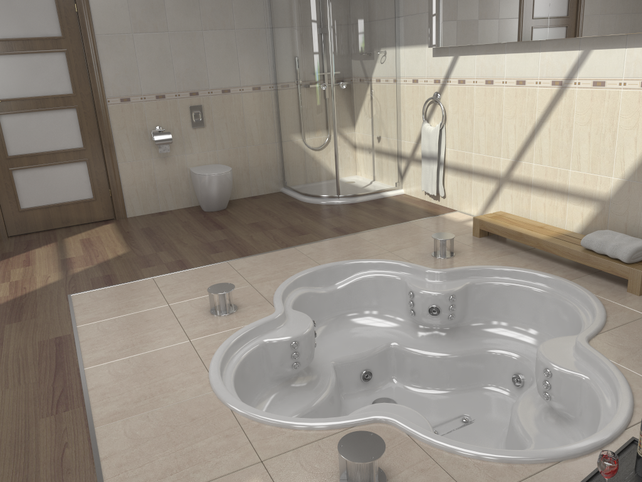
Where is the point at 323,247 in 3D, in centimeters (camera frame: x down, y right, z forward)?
(5, 2, 395)

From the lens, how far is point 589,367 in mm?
2376

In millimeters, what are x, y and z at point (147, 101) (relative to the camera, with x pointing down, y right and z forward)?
(-1228, -1533, 4915)

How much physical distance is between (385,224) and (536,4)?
1837 mm

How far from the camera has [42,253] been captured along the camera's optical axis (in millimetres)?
4237

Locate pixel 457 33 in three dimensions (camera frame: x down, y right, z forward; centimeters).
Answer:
(-153, 101, 411)

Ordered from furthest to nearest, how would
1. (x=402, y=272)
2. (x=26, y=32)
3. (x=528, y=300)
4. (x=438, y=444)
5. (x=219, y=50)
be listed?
(x=219, y=50) → (x=26, y=32) → (x=402, y=272) → (x=528, y=300) → (x=438, y=444)

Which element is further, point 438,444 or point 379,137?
point 379,137

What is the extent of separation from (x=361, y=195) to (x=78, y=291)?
263cm

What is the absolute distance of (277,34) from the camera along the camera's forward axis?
5.11 meters

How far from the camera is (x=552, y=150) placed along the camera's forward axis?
12.0 ft

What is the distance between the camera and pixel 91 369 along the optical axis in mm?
2532

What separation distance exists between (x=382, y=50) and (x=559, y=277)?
2654 millimetres

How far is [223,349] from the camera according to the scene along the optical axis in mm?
2594

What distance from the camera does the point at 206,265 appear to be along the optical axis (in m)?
3.75

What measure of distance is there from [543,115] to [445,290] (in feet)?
4.59

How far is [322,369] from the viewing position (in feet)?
10.4

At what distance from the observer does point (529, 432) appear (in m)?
2.54

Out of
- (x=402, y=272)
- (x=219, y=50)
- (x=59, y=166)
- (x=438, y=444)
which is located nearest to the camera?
(x=438, y=444)

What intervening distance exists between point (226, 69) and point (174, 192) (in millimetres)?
1243

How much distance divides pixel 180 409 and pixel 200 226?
2.64 metres

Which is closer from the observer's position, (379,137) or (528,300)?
(528,300)

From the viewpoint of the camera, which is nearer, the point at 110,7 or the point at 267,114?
the point at 110,7
